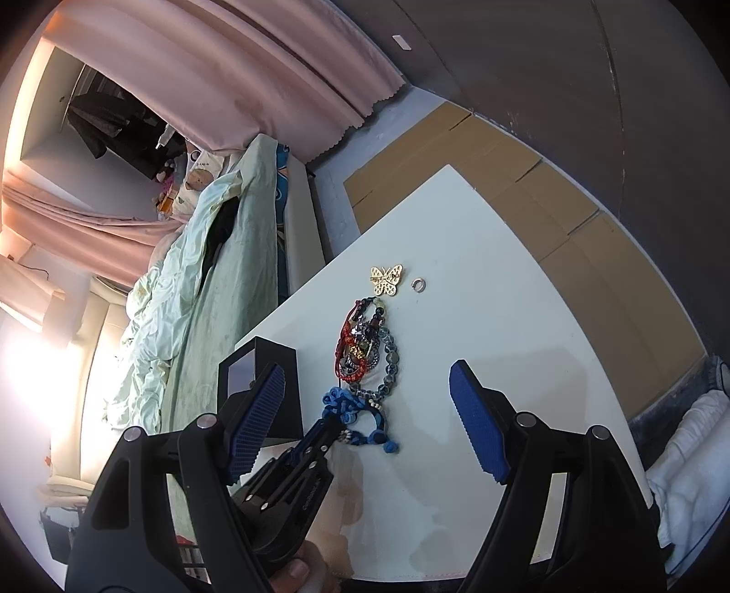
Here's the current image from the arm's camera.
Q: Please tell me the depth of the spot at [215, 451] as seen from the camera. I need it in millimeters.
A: Somewhere near 64 millimeters.
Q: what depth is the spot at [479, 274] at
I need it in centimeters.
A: Estimated at 22 centimeters.
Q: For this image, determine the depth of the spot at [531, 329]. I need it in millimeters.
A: It's roughly 172 millimeters from the lens.
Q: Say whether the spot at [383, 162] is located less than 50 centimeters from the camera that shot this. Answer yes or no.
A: No.
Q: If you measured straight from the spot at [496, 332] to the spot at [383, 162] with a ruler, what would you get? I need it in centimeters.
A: My estimate is 119 centimeters.
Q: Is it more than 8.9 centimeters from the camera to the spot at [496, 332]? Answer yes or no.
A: Yes.
